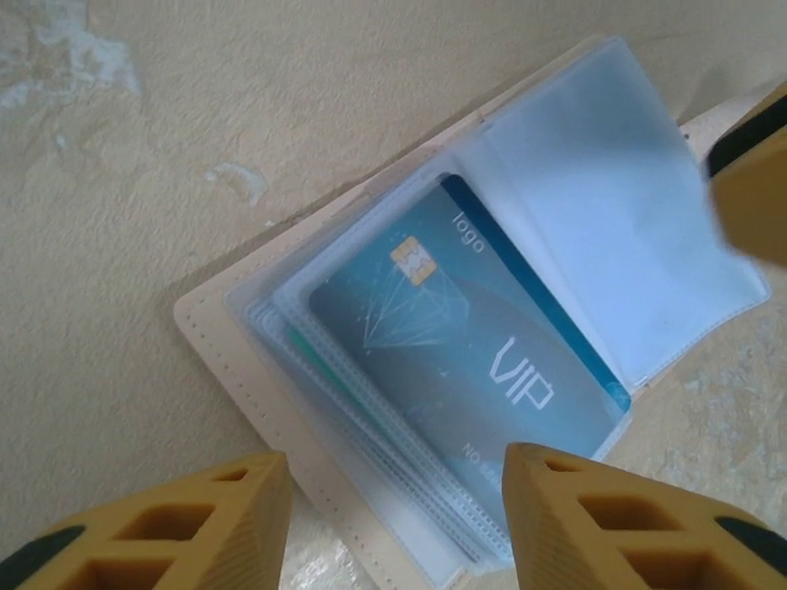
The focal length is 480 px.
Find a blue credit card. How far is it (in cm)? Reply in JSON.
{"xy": [440, 312], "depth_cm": 12.6}
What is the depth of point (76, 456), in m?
0.11
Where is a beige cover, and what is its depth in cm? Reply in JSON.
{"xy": [252, 380], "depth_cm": 12.0}
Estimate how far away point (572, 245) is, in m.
0.15
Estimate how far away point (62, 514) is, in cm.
10.6
